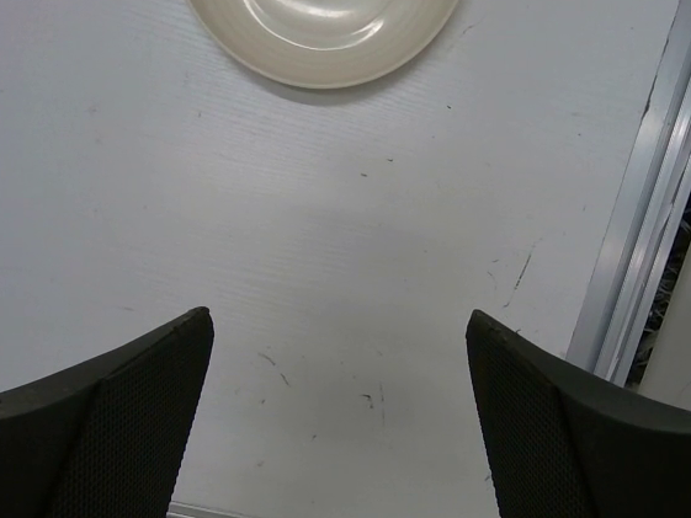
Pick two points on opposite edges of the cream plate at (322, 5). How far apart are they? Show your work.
True size ≈ 16.4 cm
Opposite edges: (205, 25), (442, 25)
Size in pixels = 442 − 205 = 237 px
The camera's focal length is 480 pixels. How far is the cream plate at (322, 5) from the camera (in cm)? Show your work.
Depth = focal length × true size / size in pixels = 480 × 16.4 / 237 = 33.2 cm
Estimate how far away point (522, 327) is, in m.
0.38
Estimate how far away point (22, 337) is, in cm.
37.8
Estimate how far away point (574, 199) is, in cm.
36.5
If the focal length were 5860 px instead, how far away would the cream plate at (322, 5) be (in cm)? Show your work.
Depth = focal length × true size / size in pixels = 5860 × 16.4 / 237 = 405.5 cm
